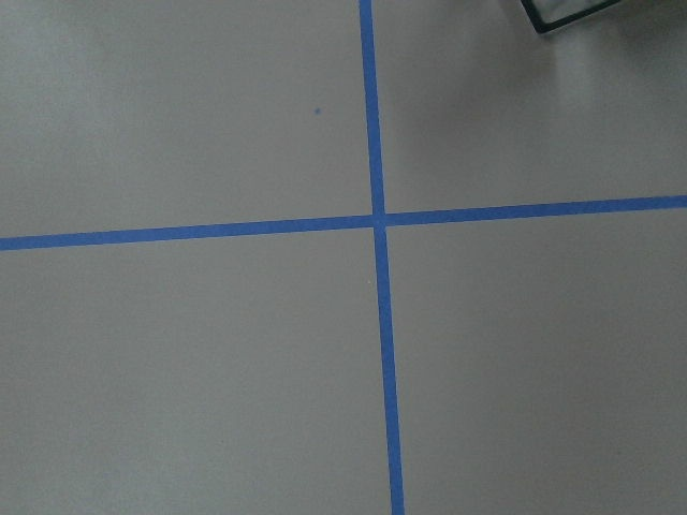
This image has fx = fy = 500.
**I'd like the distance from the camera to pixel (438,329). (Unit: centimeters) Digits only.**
39.8

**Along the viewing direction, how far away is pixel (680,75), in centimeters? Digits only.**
39.8

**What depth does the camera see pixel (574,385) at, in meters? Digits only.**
0.396

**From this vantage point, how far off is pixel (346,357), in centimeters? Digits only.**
39.8

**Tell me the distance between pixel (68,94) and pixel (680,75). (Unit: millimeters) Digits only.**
494

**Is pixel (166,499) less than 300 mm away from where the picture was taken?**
no

